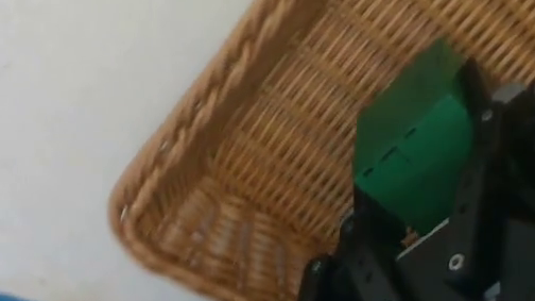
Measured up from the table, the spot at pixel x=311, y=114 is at 16 mm.
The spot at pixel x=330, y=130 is 16 mm above the table.
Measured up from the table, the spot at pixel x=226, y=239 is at 40 mm.
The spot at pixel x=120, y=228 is 69 mm above the table.
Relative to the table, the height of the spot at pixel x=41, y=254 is 0 mm.
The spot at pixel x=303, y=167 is 17 mm above the table.
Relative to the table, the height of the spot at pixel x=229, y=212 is 26 mm.
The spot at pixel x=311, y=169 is 16 mm above the table.
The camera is 306 mm above the table.
